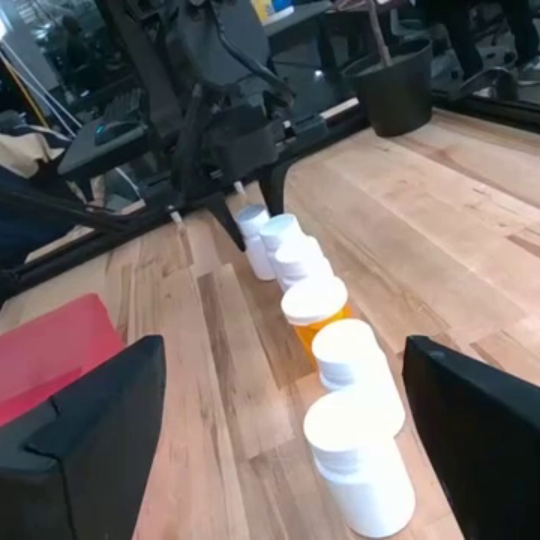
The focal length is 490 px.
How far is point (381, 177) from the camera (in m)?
0.594
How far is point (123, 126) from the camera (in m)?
1.192
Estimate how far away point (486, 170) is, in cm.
50.6
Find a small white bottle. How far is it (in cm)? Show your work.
Pixel: (359, 462)
Endpoints: (327, 482), (395, 444)
Span in pixels = sqrt((395 - 327)^2 + (482 - 444)^2) = 78 px
Physical span: about 3.7 cm
Depth = focal length * physical span / span in pixels = 490 * 3.7 / 78 = 23.2 cm
